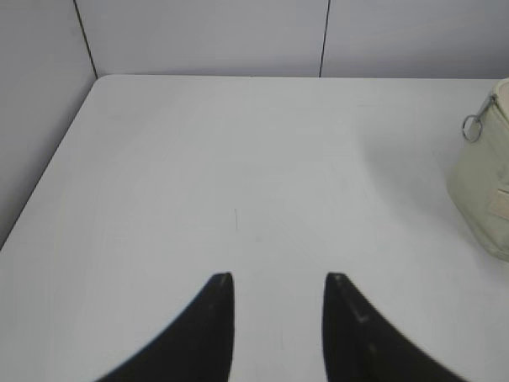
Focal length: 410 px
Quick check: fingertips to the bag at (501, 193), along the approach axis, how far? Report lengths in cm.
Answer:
23.1
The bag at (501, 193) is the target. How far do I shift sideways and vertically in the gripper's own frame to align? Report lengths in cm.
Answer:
19.1 to the right, 5.4 down
